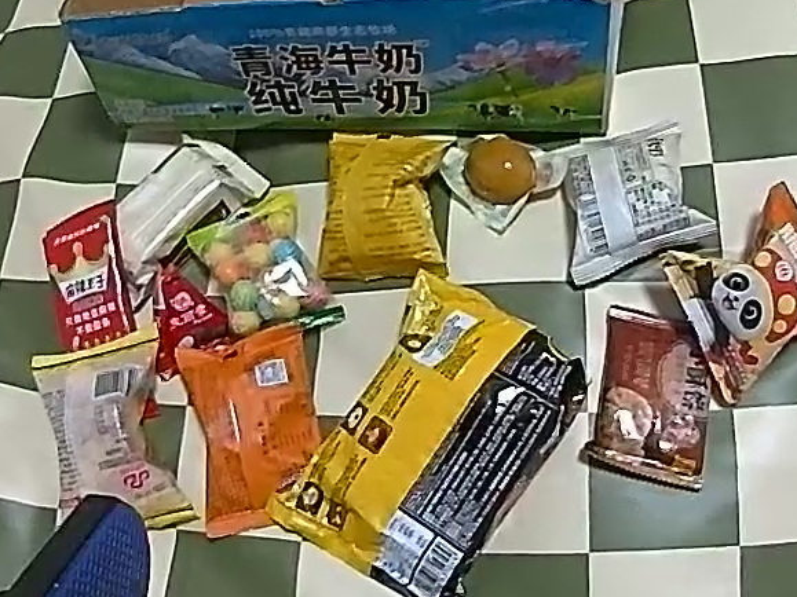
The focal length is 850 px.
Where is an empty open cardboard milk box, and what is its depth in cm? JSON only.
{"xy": [343, 77], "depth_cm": 51.6}
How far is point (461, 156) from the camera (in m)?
0.556
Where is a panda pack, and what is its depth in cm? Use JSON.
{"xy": [768, 310], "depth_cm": 49.6}
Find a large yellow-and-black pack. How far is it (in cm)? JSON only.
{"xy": [431, 442], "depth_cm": 47.8}
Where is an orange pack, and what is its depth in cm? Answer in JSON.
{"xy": [244, 427], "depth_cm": 49.3}
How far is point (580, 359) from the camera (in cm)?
50.5
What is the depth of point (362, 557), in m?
0.457
